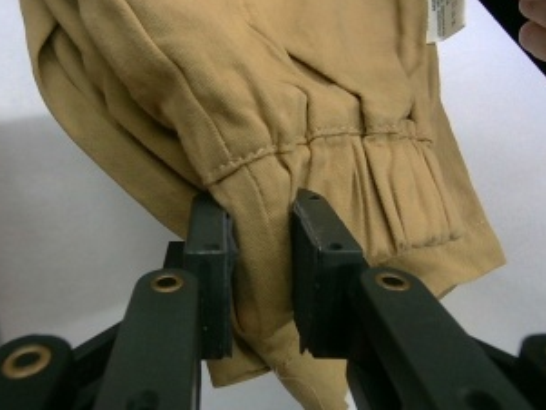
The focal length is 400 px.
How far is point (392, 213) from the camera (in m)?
0.14
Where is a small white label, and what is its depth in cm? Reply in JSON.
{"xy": [445, 6], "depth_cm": 17.3}
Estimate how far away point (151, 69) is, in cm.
9.3
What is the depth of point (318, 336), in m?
0.08
